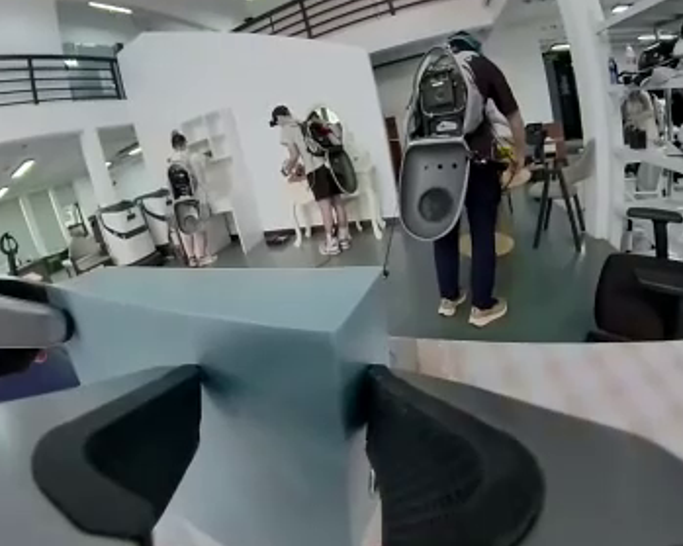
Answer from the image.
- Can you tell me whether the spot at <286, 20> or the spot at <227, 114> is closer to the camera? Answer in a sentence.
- The spot at <227, 114> is closest.
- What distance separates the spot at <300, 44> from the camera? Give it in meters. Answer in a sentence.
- It's 2.80 m away.
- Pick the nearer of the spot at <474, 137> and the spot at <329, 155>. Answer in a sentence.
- The closer one is the spot at <474, 137>.
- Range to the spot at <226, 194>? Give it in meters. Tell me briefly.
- Roughly 3.76 m.
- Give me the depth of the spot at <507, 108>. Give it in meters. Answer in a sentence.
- It's roughly 1.26 m from the lens.
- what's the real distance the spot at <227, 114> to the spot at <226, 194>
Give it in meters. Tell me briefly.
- 1.11 m or so.
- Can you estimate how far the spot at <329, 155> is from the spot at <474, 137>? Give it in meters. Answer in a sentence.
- I'd say 1.84 m.
